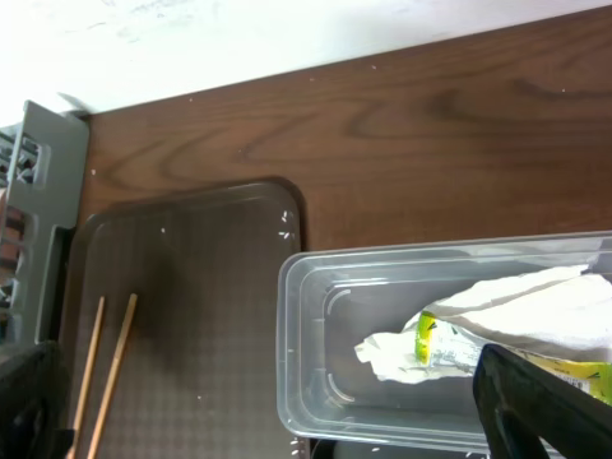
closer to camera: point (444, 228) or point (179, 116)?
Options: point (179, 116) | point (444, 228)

point (444, 228)

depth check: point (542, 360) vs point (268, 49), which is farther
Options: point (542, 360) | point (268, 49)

point (268, 49)

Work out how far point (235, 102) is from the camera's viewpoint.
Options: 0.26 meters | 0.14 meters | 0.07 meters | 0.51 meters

0.51 meters

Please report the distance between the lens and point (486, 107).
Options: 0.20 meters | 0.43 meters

0.43 meters

